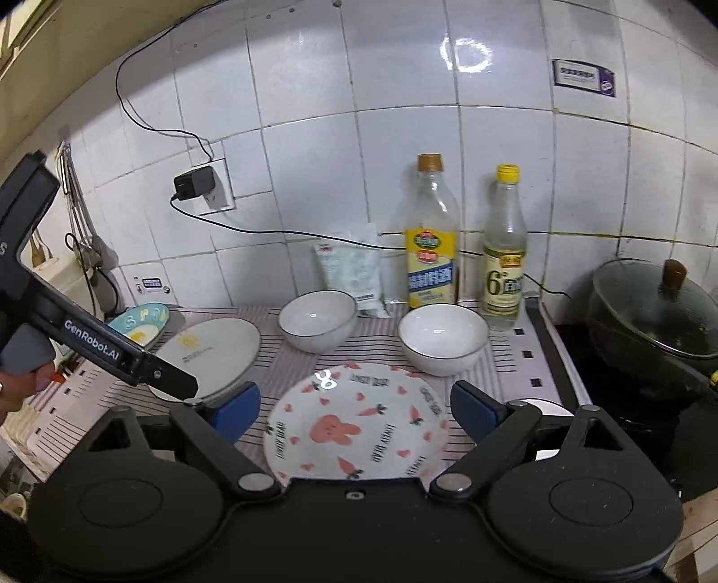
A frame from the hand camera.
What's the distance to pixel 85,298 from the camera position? 0.583 m
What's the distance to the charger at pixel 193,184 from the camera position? 0.447 m
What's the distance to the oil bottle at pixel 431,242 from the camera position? 0.440 m
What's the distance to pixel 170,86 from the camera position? 0.416 m
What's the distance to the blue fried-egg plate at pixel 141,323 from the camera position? 0.641 m
